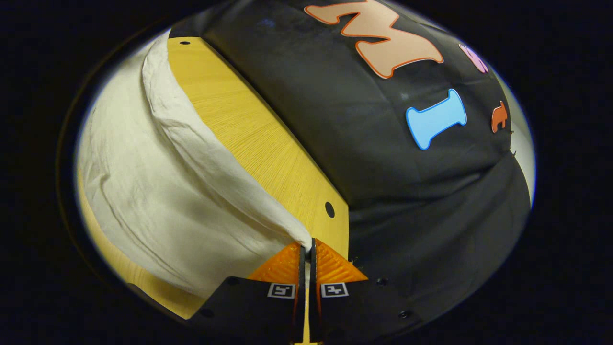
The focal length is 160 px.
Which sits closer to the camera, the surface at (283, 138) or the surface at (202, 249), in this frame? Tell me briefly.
The closer one is the surface at (202, 249).

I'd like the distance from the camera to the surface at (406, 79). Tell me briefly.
Roughly 28.8cm.

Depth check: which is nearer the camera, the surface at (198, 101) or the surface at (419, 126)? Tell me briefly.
The surface at (198, 101) is closest.

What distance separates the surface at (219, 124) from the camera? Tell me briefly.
I'd estimate 23.7cm.

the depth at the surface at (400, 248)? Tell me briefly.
The surface at (400, 248) sits about 57.7cm away.

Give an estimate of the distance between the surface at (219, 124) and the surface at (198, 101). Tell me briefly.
Looks like 8.0cm.

